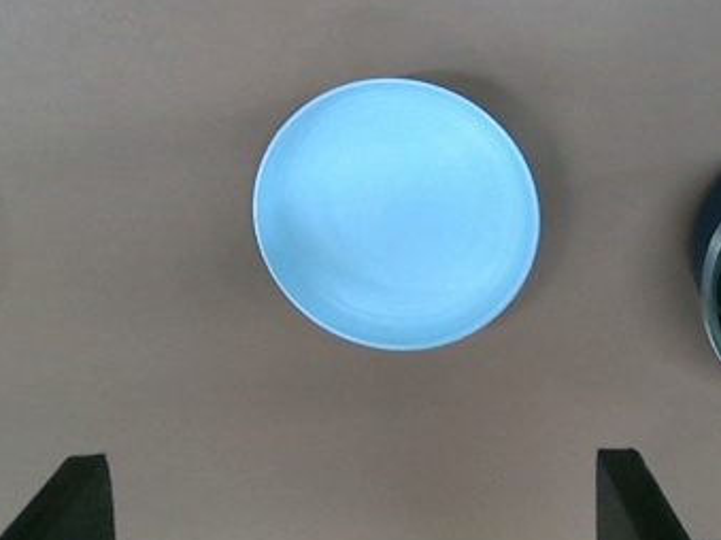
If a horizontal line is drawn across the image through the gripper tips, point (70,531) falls below it.
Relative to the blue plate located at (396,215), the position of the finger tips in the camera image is lower.
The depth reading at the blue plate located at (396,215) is 588 mm.
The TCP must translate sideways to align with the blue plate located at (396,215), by 6 mm right.
